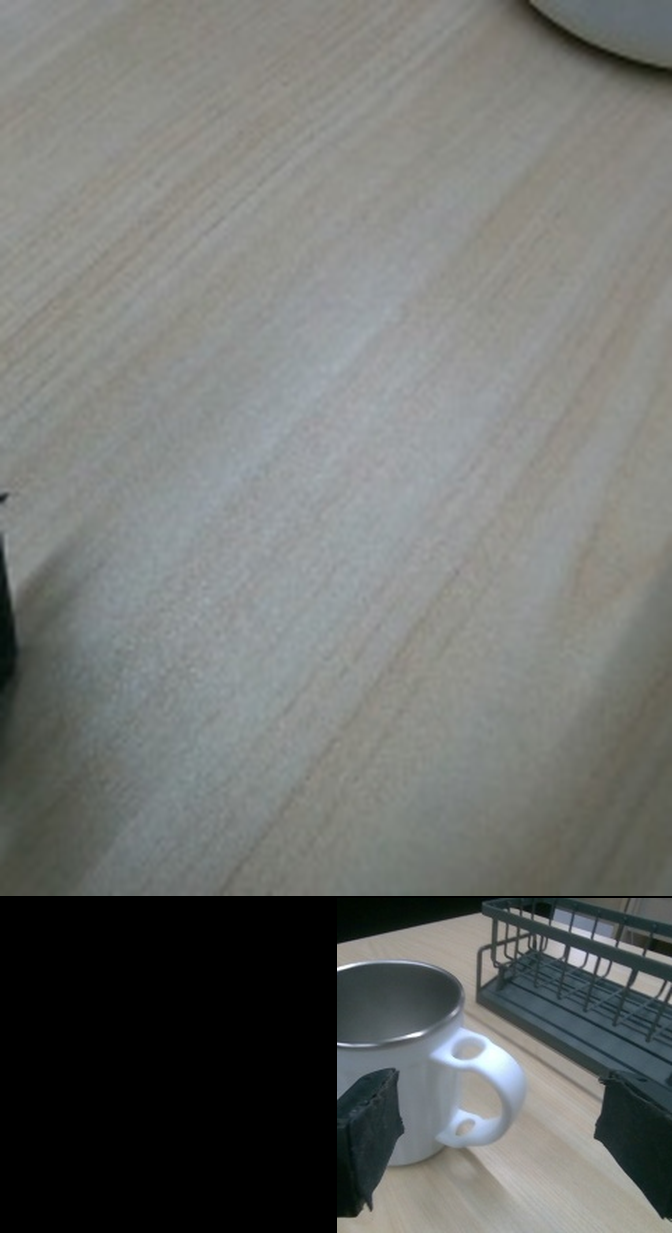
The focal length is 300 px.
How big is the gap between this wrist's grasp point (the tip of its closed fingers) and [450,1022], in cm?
4.2

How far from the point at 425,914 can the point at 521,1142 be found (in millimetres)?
811

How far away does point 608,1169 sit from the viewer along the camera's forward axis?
8.05 inches

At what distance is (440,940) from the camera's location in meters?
0.485

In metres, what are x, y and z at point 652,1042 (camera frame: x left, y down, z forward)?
(-0.124, -0.019, 0.270)

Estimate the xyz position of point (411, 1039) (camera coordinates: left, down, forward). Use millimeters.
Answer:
(39, -11, 123)

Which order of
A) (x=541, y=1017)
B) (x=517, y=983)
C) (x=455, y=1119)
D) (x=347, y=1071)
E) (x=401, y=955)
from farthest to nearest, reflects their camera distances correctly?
(x=401, y=955), (x=517, y=983), (x=541, y=1017), (x=455, y=1119), (x=347, y=1071)

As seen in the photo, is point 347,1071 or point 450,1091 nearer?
point 347,1071

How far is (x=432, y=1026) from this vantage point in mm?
129

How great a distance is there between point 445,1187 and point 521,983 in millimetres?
233

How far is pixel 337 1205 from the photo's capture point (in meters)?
0.063

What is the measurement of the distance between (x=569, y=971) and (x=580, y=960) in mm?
143

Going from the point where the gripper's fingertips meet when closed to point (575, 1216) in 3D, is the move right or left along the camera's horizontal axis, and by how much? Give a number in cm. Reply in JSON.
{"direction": "right", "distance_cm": 4.3}

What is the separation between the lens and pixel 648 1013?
0.982 feet

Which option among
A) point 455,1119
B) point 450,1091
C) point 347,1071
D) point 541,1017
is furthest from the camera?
point 541,1017

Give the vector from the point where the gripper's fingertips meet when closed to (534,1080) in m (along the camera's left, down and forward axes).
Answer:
(-0.028, 0.006, 0.148)

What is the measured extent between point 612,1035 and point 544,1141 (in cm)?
12.3

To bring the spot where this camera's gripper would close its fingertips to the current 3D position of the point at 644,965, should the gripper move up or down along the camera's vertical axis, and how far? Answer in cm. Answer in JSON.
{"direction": "up", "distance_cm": 7.1}

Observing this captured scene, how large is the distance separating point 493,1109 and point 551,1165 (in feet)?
0.190

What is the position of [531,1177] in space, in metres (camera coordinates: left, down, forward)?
(-0.016, 0.071, 0.193)

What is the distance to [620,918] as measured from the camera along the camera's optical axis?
311 mm

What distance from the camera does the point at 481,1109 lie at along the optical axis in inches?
9.07

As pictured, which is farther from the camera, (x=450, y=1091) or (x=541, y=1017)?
(x=541, y=1017)

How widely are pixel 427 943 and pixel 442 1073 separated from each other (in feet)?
1.287

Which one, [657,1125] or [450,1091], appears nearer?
[657,1125]

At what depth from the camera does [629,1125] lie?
9.0 centimetres

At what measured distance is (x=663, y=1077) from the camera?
250 mm
